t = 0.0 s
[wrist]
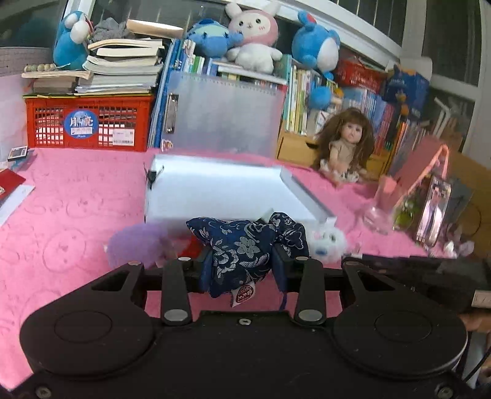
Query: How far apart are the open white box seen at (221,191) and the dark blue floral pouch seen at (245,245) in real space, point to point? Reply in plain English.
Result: Approximately 290mm.
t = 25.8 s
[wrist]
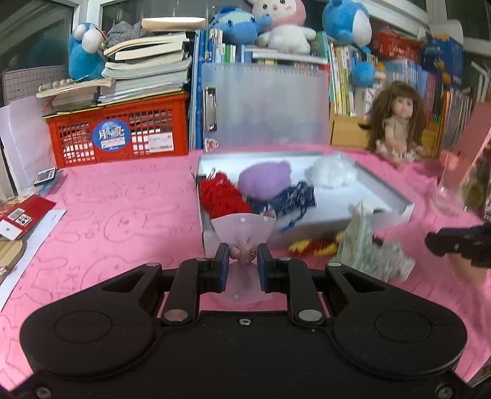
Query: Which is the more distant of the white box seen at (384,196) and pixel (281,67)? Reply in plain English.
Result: Looks like pixel (281,67).
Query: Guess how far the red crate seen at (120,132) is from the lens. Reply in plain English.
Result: 472mm, roughly.
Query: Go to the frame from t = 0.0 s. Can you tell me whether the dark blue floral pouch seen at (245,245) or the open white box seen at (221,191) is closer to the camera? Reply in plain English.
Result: Pretty sure it's the dark blue floral pouch.
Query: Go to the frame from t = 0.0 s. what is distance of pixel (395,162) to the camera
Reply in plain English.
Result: Pixel (395,162) sits about 789mm away.
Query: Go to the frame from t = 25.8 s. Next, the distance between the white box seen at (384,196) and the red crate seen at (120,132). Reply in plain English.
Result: Estimated: 569mm.
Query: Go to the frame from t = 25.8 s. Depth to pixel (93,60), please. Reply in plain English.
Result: Its depth is about 403mm.
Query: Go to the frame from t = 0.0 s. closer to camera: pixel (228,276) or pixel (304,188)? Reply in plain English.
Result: Pixel (228,276) is in front.
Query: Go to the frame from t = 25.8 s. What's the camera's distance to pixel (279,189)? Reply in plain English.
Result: The depth is 278mm.
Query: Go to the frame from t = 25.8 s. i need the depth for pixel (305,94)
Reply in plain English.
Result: Its depth is about 520mm.
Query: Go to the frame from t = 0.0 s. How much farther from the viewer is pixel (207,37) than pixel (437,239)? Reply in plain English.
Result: I'd say 119mm.
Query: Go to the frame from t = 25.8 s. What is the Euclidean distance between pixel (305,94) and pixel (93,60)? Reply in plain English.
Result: Around 547mm.
